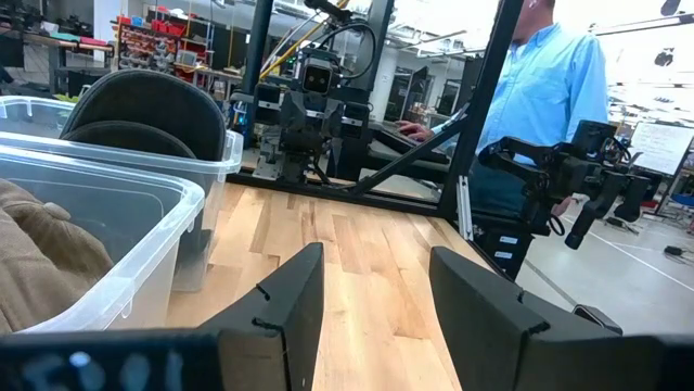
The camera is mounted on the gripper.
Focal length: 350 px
> In the actual world, the spot at pixel x=410, y=335 is how far from the spot at pixel x=223, y=254, in centimeters?
approximately 23.3 cm
> The spot at pixel x=374, y=330 — depth, in centimeters?
approximately 36.7 cm
> Could you check if the spot at pixel x=297, y=212 is closer to the camera than 40 cm? Return a boolean.
false
> depth from camera for the spot at pixel x=410, y=335
Answer in centimeters.
approximately 37.5 cm
